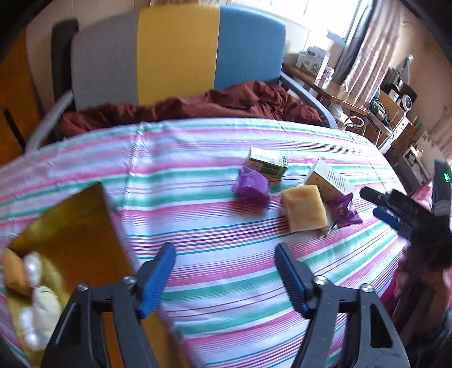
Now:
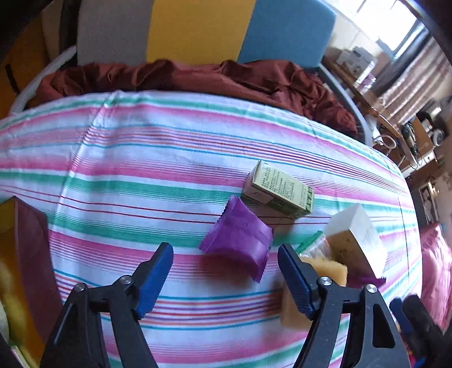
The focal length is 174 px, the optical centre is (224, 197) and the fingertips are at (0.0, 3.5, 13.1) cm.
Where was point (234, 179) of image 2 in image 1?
[239, 162]
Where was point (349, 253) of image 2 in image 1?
[321, 188]
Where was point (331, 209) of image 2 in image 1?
[305, 170]
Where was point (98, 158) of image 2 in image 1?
[149, 163]
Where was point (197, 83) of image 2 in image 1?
[199, 112]
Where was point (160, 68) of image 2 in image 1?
[171, 104]
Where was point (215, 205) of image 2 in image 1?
[232, 175]
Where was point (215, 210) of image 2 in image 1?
[233, 178]
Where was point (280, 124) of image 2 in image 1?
[258, 128]
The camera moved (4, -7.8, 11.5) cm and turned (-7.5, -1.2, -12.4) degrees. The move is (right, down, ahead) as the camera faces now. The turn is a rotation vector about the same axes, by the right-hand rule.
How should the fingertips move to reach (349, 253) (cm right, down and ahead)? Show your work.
Match in image 1: (321, 188)
Lens distortion: too large to triangulate
Estimated depth ≈ 15.4 cm
Right of the camera ≈ 14.3 cm
Down from the camera ≈ 6.4 cm
Offset = (right, down, depth) - fingertips = (14.3, 6.4, 15.4) - (0.0, 3.5, 13.1) = (14.3, 2.9, 2.3) cm
Would the fingertips close on that exact spot? no
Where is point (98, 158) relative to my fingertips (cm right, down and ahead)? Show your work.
Match in image 1: (149, 163)
Lens distortion: too large to triangulate
Estimated depth ≈ 15.8 cm
Right of the camera ≈ -14.7 cm
Down from the camera ≈ -4.5 cm
Offset = (right, down, depth) - fingertips = (-14.7, -4.5, 15.8) - (0.0, 3.5, 13.1) = (-14.7, -8.0, 2.7) cm
Would the fingertips close on that exact spot? no
